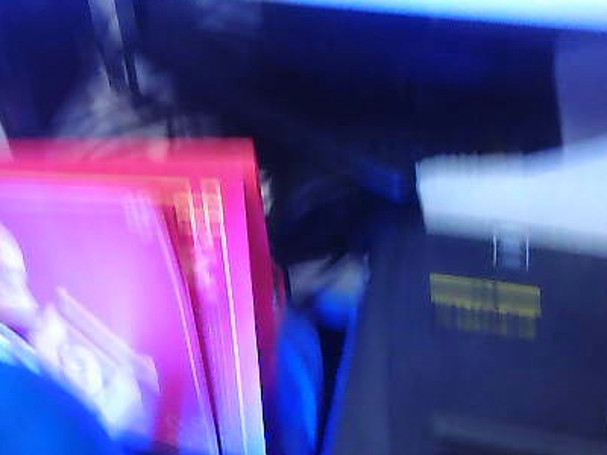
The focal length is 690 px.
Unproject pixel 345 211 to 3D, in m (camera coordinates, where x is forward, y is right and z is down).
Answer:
(0.638, 0.038, -0.015)

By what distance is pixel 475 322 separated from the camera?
0.412 meters

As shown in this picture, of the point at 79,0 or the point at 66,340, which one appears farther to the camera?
the point at 79,0

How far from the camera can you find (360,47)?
0.685 m

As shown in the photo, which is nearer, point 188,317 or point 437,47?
point 188,317

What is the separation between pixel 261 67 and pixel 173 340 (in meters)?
0.355

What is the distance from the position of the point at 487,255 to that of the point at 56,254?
0.288 m

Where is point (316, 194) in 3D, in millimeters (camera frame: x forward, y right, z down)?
(645, 12, -30)

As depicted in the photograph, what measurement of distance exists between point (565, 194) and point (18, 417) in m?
0.355

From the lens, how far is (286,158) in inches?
26.91

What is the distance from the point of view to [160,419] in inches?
20.44

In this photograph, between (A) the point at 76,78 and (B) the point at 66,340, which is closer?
(B) the point at 66,340

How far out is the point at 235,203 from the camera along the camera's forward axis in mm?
427

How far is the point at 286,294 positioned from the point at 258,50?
0.273m

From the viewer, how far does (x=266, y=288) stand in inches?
19.01

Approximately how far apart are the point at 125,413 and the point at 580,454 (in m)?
0.326

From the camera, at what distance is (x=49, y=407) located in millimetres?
319

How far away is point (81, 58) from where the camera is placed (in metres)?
0.802

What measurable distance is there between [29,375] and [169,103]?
1.603 ft

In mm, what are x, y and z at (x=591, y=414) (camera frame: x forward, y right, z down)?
(370, 151, 99)

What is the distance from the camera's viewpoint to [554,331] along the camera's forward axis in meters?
0.409
